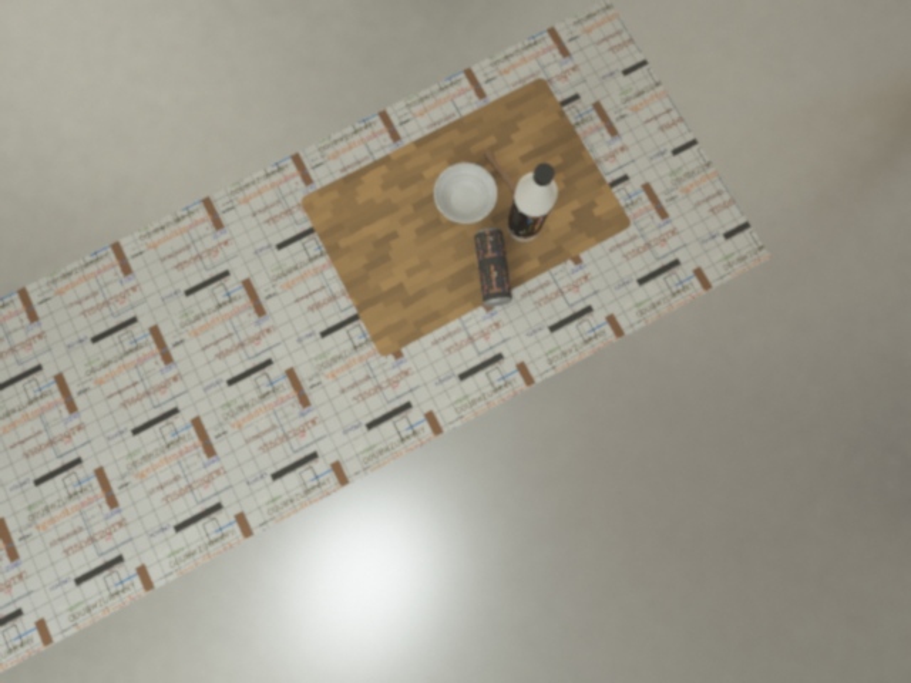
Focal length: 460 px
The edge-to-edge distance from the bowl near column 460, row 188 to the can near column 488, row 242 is 2.1 cm.
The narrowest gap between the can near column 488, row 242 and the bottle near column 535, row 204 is 1.7 cm.
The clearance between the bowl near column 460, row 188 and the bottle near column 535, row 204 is 3.1 cm.
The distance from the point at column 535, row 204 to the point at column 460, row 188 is 21.4 cm.
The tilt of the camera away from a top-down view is 7°.
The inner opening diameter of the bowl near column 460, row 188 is 11.1 cm.
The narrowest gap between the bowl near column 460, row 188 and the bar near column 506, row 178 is 3.1 cm.
